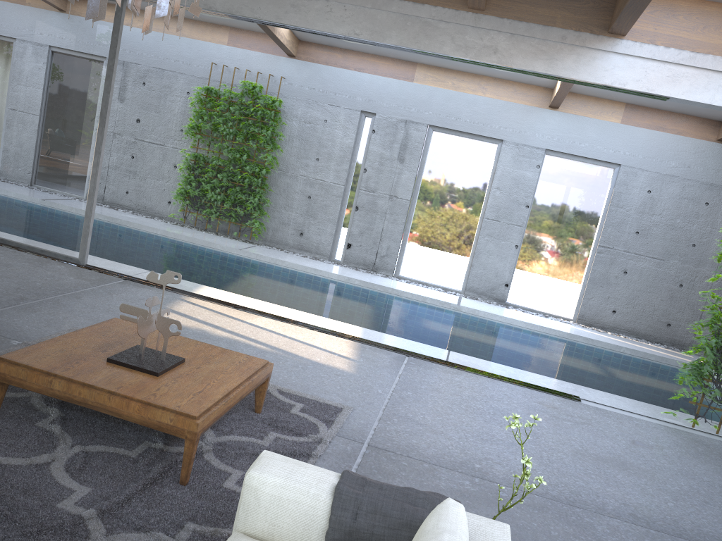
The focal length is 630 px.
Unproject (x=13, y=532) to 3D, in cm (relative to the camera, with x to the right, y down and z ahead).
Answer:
(-130, 98, 234)

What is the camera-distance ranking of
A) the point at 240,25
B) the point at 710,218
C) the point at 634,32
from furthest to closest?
the point at 240,25
the point at 710,218
the point at 634,32

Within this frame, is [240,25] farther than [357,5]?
Yes

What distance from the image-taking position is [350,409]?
427 centimetres

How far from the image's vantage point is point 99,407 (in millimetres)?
2936

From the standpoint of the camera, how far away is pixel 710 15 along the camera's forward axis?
16.5ft

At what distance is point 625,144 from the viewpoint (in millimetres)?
9240

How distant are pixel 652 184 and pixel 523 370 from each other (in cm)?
440

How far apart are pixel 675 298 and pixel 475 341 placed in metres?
3.93

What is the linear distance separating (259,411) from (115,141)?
8402 mm

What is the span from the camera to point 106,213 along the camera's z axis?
33.3 feet

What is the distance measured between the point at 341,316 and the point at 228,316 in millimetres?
1607

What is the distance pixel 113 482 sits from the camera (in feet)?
9.25

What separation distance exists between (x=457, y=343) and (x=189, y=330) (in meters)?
3.13

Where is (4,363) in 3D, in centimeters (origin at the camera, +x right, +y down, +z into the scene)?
(-172, 45, 302)

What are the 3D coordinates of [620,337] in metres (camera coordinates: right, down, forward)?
(3.85, 1.00, 9.28)

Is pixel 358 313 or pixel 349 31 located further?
pixel 358 313

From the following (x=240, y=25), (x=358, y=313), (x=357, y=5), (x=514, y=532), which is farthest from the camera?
(x=240, y=25)

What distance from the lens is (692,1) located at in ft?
16.5

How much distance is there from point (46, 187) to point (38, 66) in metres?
1.22

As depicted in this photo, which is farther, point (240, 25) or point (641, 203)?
point (240, 25)

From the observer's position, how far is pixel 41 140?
6487mm

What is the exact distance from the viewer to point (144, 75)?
1055cm
